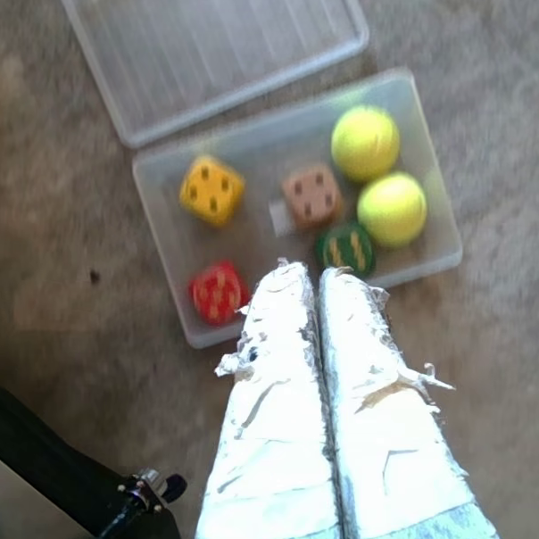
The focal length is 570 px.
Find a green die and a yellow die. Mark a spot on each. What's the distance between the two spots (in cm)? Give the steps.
Green die: at (344, 247), depth ≈ 55.0 cm
Yellow die: at (212, 183), depth ≈ 54.5 cm
Gap in the image plane ≈ 13.9 cm
Depth gap = 55.0 - 54.5 = 0.5 cm
Straight-line distance = sqrt(gap in the image plane^2 + depth gap^2) = sqrt(13.9^2 + 0.5^2) = 13.9 cm
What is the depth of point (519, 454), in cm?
62.7
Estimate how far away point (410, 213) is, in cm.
53.8
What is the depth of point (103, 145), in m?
0.60
